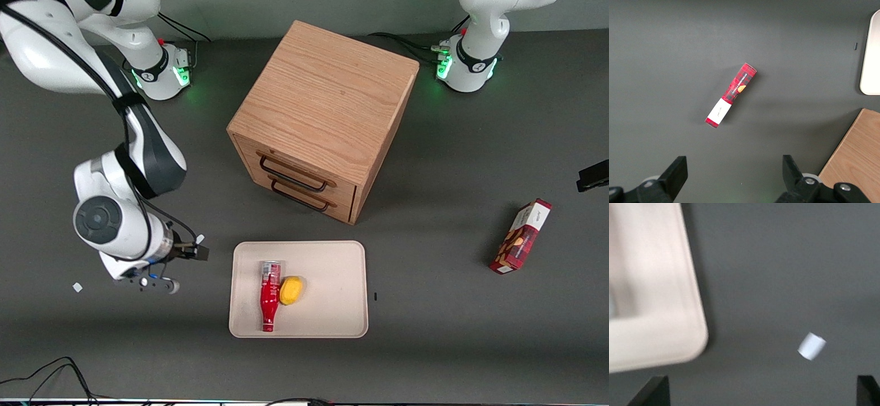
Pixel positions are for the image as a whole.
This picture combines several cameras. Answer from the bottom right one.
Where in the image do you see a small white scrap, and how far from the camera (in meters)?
[810, 345], 0.367 meters

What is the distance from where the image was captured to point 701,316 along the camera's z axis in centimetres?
36.1

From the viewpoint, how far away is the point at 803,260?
34.0 centimetres

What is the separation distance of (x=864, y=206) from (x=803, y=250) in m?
0.080

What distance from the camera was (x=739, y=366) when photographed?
0.381 metres

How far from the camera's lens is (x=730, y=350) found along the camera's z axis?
376 mm

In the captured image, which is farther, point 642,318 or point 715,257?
point 642,318

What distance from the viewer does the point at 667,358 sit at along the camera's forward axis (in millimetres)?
381

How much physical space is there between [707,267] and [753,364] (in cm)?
12.4

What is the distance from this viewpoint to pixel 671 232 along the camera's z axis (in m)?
0.340

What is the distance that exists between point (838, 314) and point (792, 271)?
2.86 inches

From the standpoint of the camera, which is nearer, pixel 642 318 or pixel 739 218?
pixel 739 218

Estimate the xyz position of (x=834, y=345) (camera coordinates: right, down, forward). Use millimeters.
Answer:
(104, 47, 365)

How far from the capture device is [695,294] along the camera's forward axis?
35.6 cm

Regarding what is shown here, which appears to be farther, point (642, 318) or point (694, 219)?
point (642, 318)

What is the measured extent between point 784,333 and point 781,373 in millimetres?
51

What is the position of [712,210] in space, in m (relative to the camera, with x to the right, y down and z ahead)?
(-0.033, -0.100, 0.332)

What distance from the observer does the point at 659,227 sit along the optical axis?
13.38 inches
